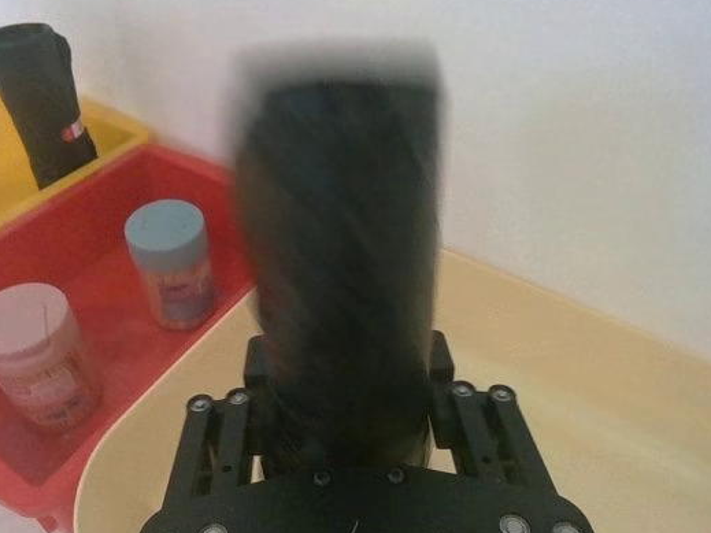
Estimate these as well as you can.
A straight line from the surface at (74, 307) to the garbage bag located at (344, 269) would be 33.4 centimeters long.
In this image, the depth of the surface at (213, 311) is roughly 38.1 centimeters.
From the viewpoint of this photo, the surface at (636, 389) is 32.7 centimeters away.
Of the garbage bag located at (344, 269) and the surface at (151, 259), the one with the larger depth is the surface at (151, 259).
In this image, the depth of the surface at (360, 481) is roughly 11.8 centimeters.
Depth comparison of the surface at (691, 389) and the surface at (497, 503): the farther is the surface at (691, 389).
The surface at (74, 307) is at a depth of 37.9 centimeters.
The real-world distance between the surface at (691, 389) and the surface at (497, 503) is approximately 25.6 centimeters.
